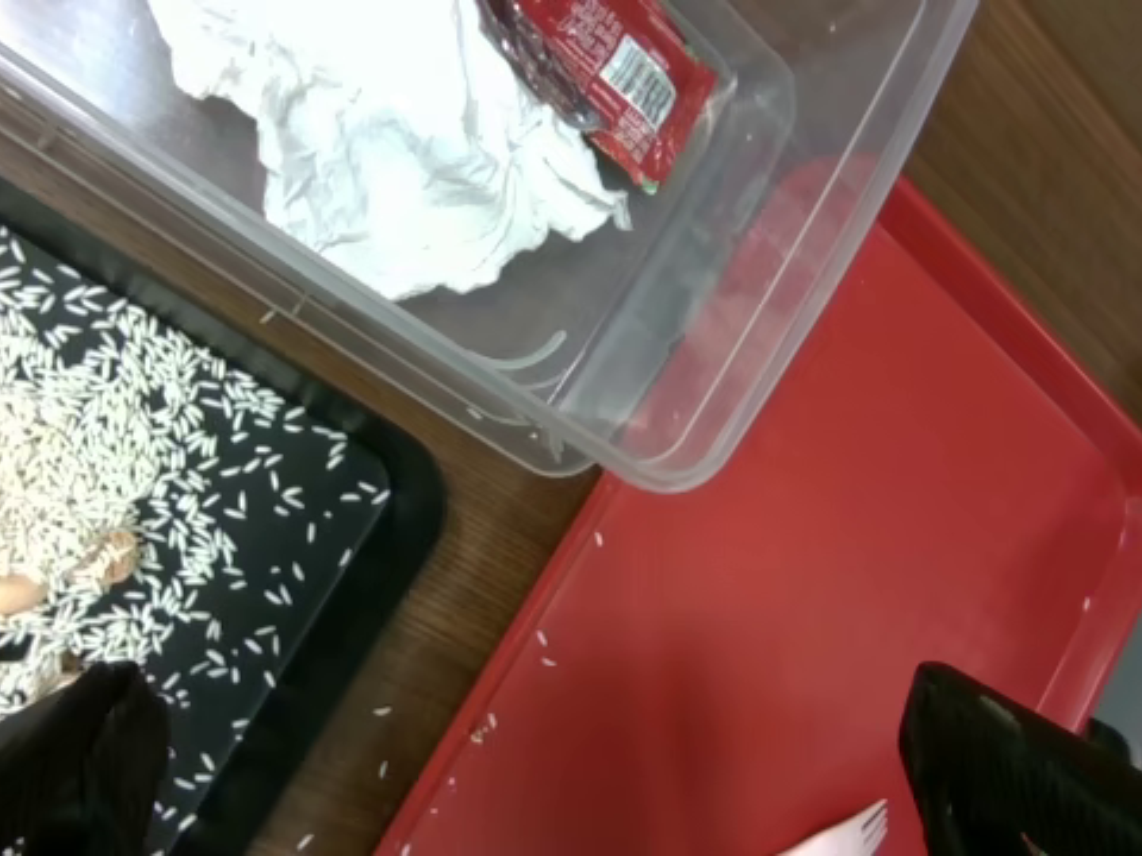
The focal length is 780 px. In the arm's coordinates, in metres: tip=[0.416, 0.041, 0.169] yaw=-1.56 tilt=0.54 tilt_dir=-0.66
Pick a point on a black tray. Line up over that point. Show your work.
Black tray: pixel (360, 557)
Spot straight below the gripper: (347, 507)
Gap right in the picture ≈ 0.005 m
Gap up in the picture ≈ -0.017 m
Picture right, in the arm's axes = (cos(yaw), sin(yaw)) = (cos(-1.56), sin(-1.56)) = (0.011, -1.000)
Picture up, in the arm's axes = (-sin(yaw), cos(yaw)) = (1.000, 0.011)
Move = gap right × picture right + gap up × picture up = 0.005 × (0.011, -1.000) + (-0.017) × (1.000, 0.011) = (-0.017, -0.005) m
Target = tip + move = (0.416, 0.041) + (-0.017, -0.005) = (0.399, 0.036) m
Length of the move = √((-0.017)² + (-0.005)²) = 0.018 m
Lined up before moving (within 0.02 m)? 0.018 < 0.02, so yes
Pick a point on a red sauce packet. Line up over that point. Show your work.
Red sauce packet: pixel (615, 43)
Spot straight below the gripper: (347, 507)
Gap right in the picture ≈ 0.086 m
Gap up in the picture ≈ 0.160 m
Picture right, in the arm's axes = (cos(yaw), sin(yaw)) = (cos(-1.56), sin(-1.56)) = (0.011, -1.000)
Picture up, in the arm's axes = (-sin(yaw), cos(yaw)) = (1.000, 0.011)
Move = gap right × picture right + gap up × picture up = 0.086 × (0.011, -1.000) + 0.160 × (1.000, 0.011) = (0.161, -0.084) m
Target = tip + move = (0.416, 0.041) + (0.161, -0.084) = (0.577, -0.043) m
Length of the move = √(0.161² + (-0.084)²) = 0.182 m
Lined up before moving (within 0.02 m)? 0.182 ≥ 0.02, so no
